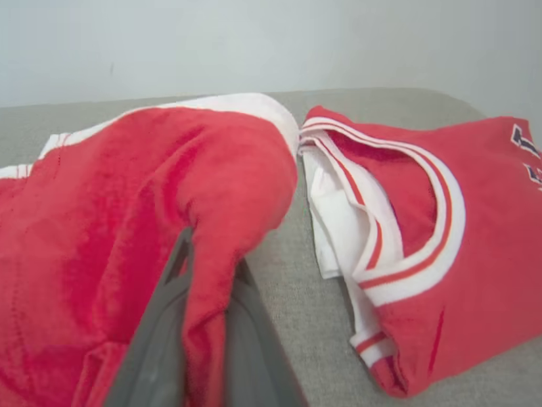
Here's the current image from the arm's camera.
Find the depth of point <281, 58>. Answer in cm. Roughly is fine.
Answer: 55 centimeters
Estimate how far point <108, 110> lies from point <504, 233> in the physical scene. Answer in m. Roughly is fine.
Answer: 0.36 meters
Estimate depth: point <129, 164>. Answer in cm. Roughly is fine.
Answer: 12 centimeters
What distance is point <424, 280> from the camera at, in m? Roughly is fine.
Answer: 0.16 meters
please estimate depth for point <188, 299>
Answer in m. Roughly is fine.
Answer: 0.07 meters
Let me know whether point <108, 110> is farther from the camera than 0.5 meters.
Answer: nope
